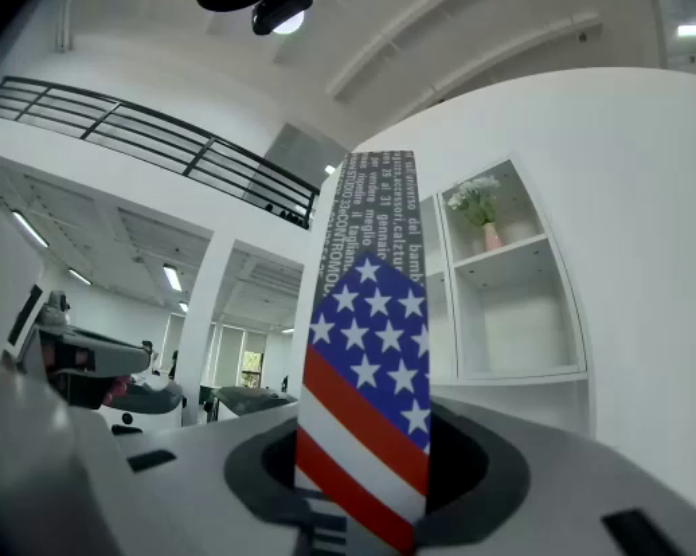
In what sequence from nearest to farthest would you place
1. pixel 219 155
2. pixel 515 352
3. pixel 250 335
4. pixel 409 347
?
1. pixel 409 347
2. pixel 515 352
3. pixel 219 155
4. pixel 250 335

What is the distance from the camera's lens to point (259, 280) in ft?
9.699

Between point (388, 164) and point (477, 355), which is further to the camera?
point (477, 355)

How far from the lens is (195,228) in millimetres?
1715

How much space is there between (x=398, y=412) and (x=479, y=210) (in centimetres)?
66.4

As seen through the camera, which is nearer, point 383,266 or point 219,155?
point 383,266

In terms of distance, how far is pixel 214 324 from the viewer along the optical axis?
5.830 m

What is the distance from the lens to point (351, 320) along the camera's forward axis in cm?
7.5

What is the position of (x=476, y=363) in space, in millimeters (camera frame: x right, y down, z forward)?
(355, 236, 465)

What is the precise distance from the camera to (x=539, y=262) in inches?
16.52

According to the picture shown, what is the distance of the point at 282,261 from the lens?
2.200m

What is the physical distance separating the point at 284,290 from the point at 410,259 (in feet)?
11.239

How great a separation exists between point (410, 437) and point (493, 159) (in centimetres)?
108.6

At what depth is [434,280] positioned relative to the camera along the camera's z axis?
60.7cm

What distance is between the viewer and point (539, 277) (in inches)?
18.90

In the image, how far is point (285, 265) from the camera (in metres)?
2.292

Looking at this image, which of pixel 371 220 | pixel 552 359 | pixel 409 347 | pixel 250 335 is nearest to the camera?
pixel 409 347

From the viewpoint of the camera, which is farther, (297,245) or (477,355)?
(297,245)

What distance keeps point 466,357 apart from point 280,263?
2.153m

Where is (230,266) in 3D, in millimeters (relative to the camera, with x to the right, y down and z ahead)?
(-1564, -171, 2576)

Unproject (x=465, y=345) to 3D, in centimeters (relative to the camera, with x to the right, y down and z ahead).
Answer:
(29.7, 17.1, 44.3)

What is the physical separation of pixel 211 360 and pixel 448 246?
23.024 feet

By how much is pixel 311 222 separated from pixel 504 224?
2.422 metres
